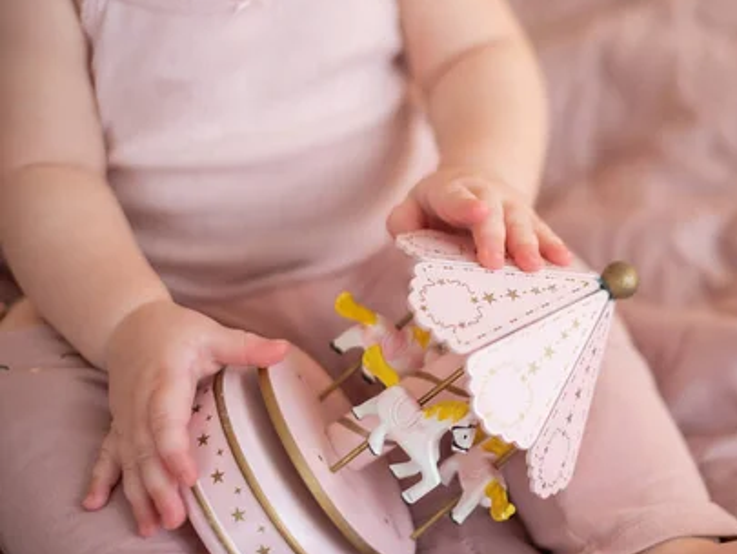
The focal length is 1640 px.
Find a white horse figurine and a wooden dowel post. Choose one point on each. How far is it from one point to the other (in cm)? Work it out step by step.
White horse figurine: pixel (412, 432), depth ≈ 61.4 cm
Wooden dowel post: pixel (455, 502), depth ≈ 66.5 cm
Difference in the image plane ≈ 3.6 cm
Depth difference = 66.5 - 61.4 = 5.1 cm
Distance = √(difference in the image plane² + depth difference²) = √(3.6² + 5.1²) = 6.2 cm
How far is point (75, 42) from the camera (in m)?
0.742
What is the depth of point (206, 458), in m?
0.637
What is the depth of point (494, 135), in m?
0.744
